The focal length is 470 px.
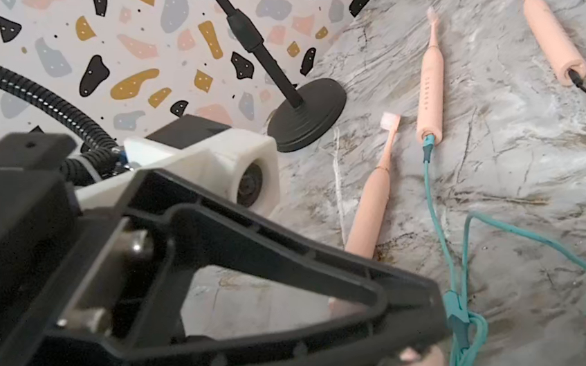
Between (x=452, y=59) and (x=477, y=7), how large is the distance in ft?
0.297

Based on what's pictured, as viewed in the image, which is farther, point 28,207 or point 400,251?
point 400,251

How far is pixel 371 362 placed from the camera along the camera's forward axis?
88 mm

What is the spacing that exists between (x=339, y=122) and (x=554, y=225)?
11.88 inches

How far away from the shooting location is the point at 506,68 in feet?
1.417

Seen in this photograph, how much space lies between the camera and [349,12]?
806 mm

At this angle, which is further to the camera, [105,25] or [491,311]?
[105,25]

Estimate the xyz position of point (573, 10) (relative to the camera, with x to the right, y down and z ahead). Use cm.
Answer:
(28.1, -16.1, 42.5)

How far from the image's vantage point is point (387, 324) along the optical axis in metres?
0.094

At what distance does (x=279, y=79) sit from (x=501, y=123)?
278 mm

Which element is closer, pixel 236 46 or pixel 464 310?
pixel 464 310

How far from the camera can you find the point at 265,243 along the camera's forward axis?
0.111m

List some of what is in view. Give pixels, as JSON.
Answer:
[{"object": "teal cable", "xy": [438, 219]}]

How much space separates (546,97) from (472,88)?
82 millimetres

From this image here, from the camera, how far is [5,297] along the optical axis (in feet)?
0.292

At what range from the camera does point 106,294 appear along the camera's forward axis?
96mm

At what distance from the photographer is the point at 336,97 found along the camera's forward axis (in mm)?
577

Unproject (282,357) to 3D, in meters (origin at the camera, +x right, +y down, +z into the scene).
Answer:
(-0.001, 0.031, 0.089)
